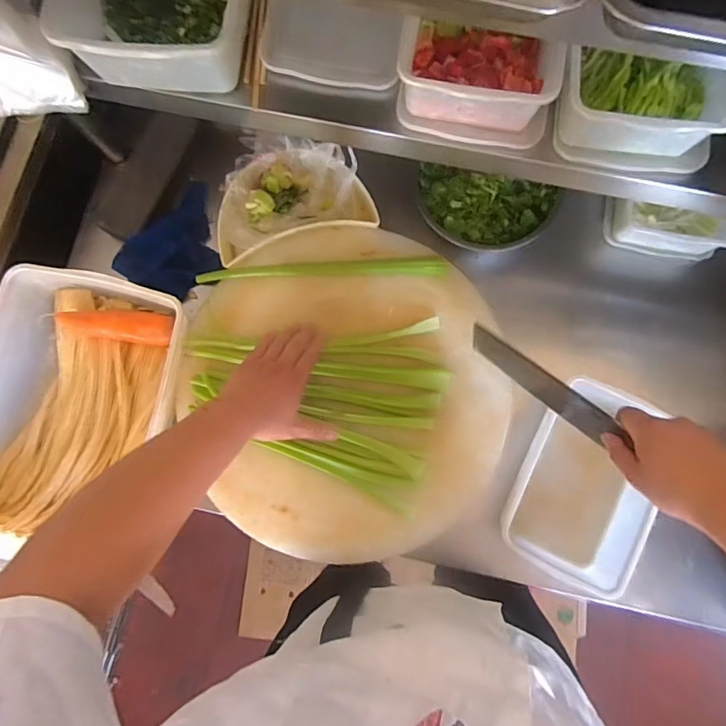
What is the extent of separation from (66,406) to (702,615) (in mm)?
994

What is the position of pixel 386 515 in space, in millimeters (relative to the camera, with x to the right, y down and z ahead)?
(32, 199, 638)

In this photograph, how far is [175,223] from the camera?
75.6 centimetres

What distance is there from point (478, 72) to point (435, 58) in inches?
2.11

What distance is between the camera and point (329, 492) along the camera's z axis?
2.163 feet

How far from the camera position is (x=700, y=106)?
1.658 ft

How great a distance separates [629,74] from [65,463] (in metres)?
0.852

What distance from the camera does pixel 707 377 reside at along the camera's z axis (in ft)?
2.627

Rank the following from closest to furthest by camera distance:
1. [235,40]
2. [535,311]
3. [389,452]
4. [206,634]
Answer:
[235,40], [389,452], [535,311], [206,634]

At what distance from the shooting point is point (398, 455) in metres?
0.645

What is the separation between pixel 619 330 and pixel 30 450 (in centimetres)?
91.0

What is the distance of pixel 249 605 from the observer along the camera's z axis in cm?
145.7

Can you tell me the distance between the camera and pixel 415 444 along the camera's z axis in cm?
65.3

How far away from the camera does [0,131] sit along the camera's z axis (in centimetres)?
67.7

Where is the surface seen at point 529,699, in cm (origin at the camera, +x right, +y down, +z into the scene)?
(11.8, 23.8, 34.9)

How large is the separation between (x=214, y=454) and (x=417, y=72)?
1.565 feet

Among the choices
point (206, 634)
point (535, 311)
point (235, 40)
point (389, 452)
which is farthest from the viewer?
point (206, 634)

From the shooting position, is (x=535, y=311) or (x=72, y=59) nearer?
(x=72, y=59)

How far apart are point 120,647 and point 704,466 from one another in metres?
1.617

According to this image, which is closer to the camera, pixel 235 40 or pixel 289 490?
pixel 235 40

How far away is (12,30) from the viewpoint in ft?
1.522

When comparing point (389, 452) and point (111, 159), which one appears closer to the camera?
point (389, 452)

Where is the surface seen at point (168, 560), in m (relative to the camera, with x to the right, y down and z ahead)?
(-0.589, 0.595, 1.478)
